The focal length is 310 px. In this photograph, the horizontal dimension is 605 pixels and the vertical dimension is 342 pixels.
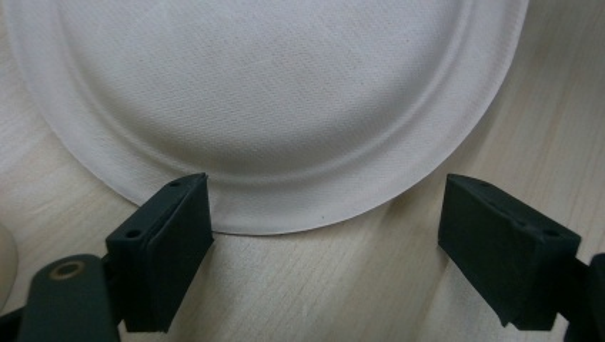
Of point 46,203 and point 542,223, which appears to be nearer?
point 542,223

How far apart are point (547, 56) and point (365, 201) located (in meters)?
0.153

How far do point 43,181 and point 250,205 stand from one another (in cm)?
8.4

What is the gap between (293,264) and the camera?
0.109 m

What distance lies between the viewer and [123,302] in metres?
0.063

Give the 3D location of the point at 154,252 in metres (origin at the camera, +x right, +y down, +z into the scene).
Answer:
(-0.030, 0.017, 0.063)

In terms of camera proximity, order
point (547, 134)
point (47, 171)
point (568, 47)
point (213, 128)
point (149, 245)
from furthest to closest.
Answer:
point (568, 47) > point (547, 134) > point (47, 171) > point (213, 128) > point (149, 245)

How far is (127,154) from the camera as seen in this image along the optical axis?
4.00 inches

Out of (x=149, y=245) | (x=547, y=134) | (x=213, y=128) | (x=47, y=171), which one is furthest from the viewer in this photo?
(x=547, y=134)

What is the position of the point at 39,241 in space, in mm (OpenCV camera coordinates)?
(-91, 24, 106)

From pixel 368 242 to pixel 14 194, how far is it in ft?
0.429

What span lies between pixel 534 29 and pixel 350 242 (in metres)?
0.179

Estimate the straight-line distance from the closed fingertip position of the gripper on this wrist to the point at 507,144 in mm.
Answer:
85

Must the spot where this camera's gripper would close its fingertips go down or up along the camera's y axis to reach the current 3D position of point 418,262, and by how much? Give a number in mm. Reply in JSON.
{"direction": "down", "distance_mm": 26}

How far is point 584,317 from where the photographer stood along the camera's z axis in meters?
0.054

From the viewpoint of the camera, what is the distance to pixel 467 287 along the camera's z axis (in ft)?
0.332

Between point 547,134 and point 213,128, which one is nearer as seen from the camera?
point 213,128

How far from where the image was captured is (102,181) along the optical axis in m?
0.101

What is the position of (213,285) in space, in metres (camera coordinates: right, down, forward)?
(-0.030, 0.038, 0.103)

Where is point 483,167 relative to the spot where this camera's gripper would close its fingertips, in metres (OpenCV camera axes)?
(0.066, -0.009, 0.015)

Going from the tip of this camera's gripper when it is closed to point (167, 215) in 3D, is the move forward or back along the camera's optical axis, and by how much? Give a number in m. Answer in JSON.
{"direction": "back", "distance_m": 0.043}

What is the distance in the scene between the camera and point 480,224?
2.97 inches

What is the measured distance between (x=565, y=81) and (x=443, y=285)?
0.134m

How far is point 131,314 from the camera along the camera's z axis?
0.064 metres

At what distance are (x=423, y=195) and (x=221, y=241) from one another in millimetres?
71

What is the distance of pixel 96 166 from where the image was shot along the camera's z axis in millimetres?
101

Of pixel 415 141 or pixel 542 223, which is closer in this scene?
pixel 542 223
